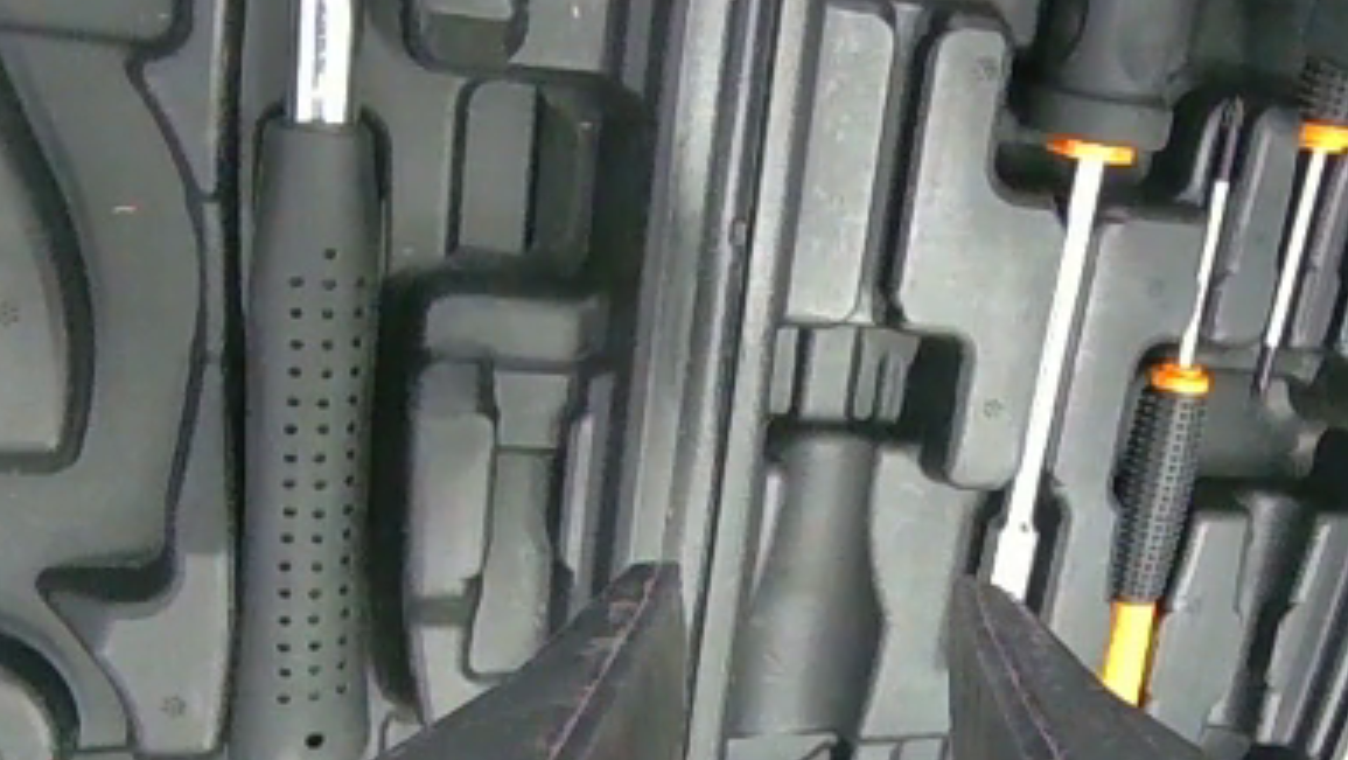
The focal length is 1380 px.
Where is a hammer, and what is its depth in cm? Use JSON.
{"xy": [313, 295], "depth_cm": 19.9}
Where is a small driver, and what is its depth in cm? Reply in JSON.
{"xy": [1153, 513], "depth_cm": 25.7}
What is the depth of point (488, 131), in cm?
21.7
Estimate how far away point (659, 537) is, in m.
0.220
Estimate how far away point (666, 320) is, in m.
0.209
